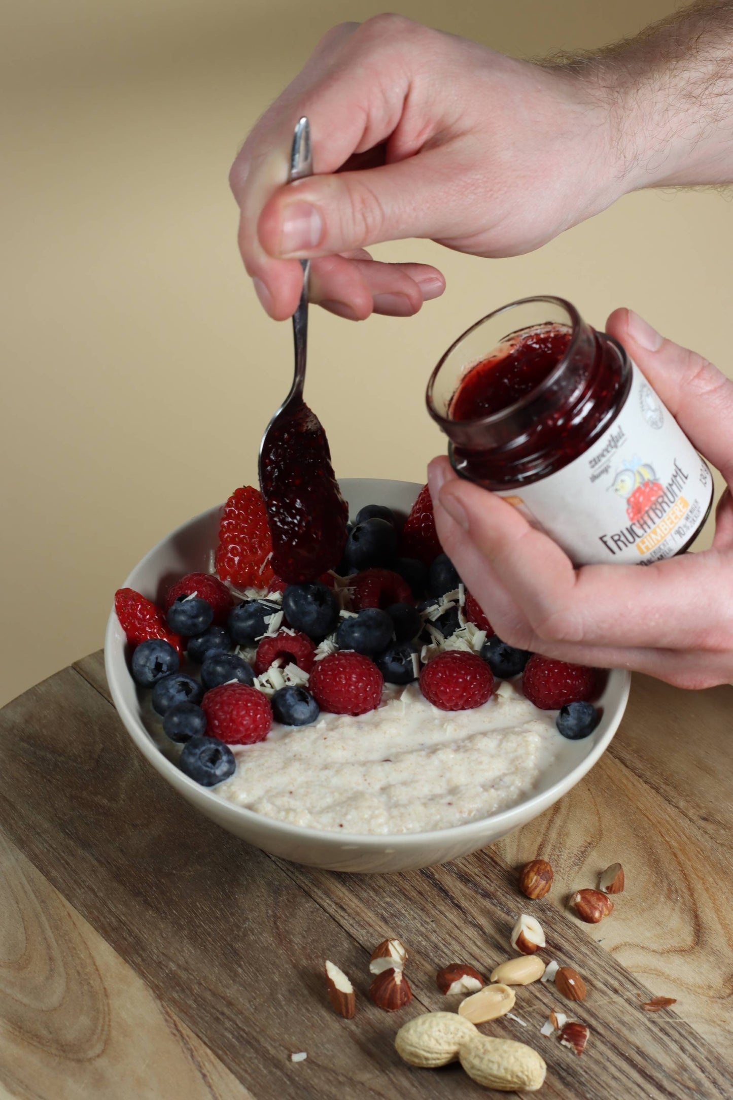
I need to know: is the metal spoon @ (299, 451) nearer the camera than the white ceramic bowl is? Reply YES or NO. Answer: NO
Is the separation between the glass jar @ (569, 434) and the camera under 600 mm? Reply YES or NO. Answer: YES
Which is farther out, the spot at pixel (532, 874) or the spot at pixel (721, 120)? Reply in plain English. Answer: The spot at pixel (721, 120) is the farther one.
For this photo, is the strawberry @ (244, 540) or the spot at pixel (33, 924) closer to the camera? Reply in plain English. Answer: The spot at pixel (33, 924), by the look of it.
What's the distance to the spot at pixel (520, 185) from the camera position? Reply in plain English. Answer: Somewhere near 489 mm.
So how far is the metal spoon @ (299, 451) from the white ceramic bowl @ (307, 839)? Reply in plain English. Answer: I'd say 138 mm.
